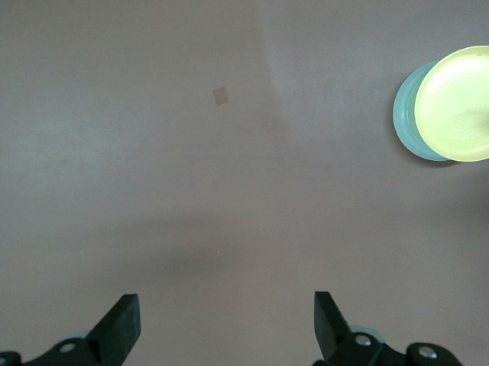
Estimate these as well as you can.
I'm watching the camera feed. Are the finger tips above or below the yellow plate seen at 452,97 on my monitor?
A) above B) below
B
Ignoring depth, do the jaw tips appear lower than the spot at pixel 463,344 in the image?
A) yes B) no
B
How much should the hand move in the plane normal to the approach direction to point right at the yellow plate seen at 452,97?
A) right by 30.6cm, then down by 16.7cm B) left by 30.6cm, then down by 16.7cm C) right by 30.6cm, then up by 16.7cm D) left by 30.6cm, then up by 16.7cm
C
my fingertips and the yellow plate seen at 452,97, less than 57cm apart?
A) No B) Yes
B
